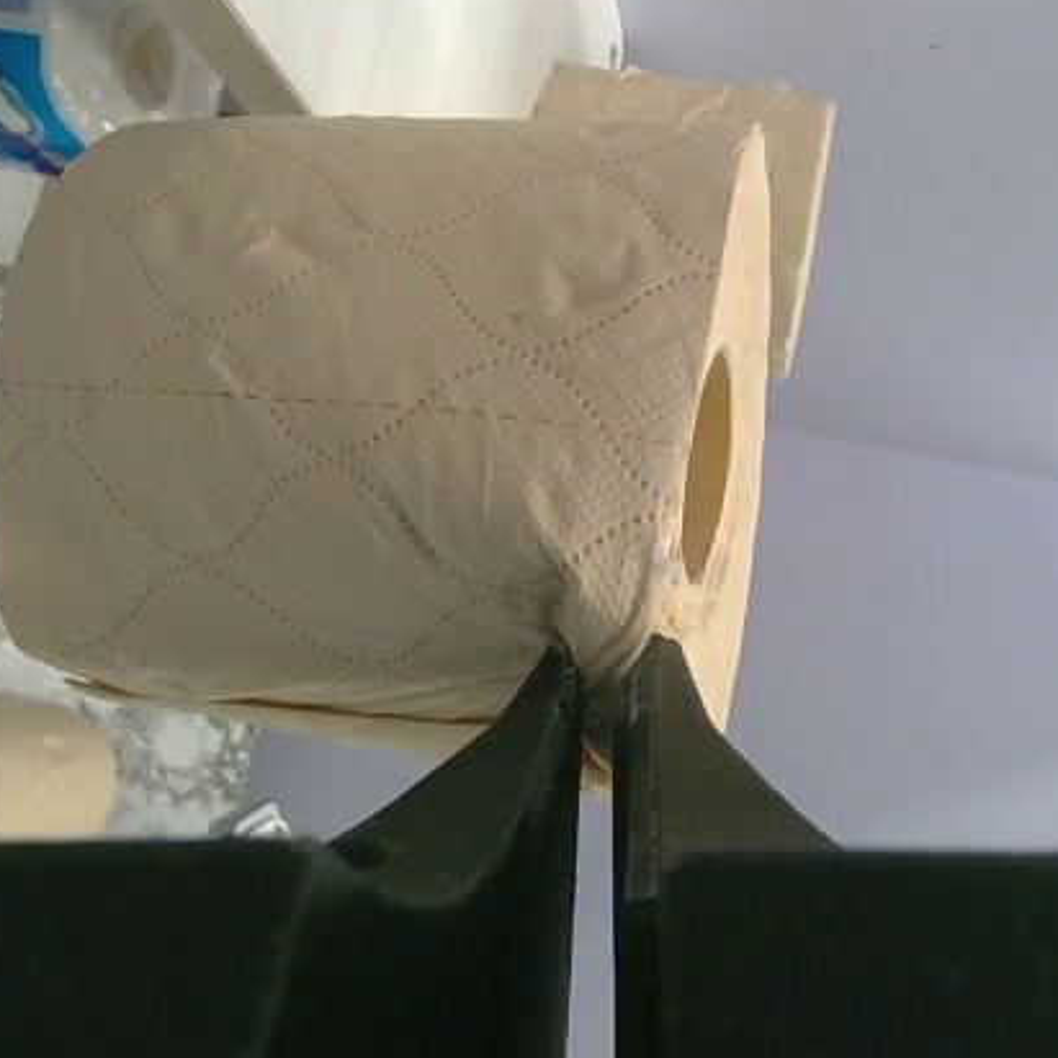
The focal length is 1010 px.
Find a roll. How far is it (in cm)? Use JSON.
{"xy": [379, 410], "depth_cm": 12.8}
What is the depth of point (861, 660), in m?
0.991
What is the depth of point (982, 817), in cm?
95.5
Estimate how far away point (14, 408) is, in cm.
13.8
